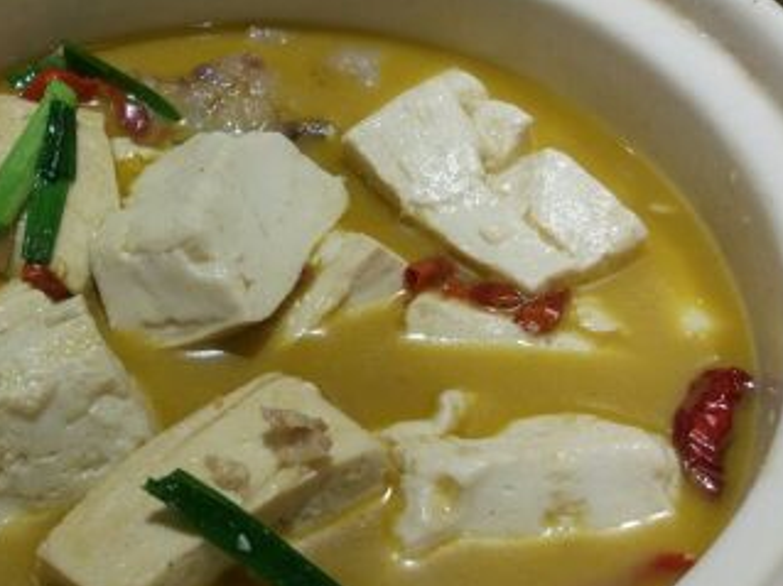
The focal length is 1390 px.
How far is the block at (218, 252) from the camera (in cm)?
26.7
